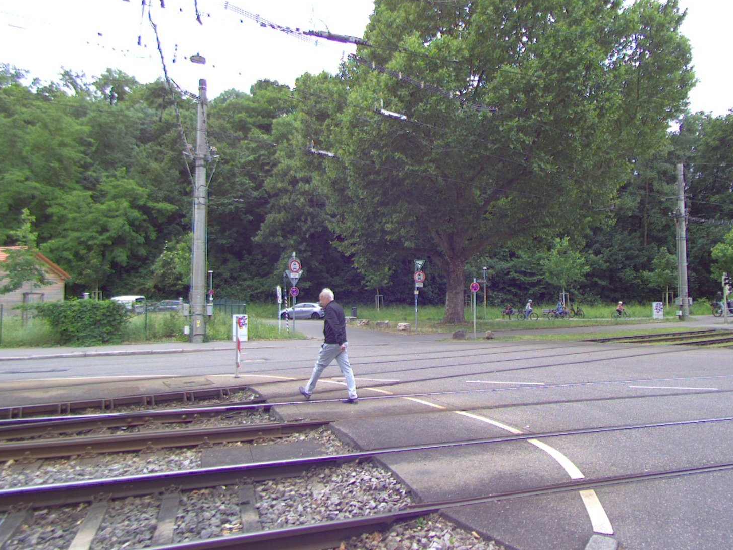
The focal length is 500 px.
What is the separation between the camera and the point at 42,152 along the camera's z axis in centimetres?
5284

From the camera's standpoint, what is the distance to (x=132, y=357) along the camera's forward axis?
14115mm

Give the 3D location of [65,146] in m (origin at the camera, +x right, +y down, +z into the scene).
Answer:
(-30.98, -12.73, 52.01)

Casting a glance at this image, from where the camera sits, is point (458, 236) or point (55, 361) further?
point (458, 236)

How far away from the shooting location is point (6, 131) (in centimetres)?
4927

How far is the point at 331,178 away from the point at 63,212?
36.1 m

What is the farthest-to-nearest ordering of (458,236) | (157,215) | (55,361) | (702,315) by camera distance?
(157,215), (702,315), (458,236), (55,361)

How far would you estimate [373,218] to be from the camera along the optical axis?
101 ft

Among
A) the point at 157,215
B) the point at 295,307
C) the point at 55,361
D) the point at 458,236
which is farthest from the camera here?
the point at 157,215

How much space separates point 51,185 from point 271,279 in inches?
1021

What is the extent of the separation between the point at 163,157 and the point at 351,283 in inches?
969

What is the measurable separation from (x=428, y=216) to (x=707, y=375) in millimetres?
18804

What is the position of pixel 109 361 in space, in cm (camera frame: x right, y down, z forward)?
(-657, 212, 1289)

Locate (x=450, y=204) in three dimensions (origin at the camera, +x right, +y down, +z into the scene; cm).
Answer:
(454, -367, 2661)

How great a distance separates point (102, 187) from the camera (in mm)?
56819

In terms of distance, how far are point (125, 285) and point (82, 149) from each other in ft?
70.0

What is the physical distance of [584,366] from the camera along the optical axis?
11.2 m

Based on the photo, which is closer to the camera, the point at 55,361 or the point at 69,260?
the point at 55,361

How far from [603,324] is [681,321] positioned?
526 centimetres

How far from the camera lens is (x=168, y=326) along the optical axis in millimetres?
22267

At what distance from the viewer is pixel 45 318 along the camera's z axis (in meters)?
20.2

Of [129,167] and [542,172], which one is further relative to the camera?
[129,167]

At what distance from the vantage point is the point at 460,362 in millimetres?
11981
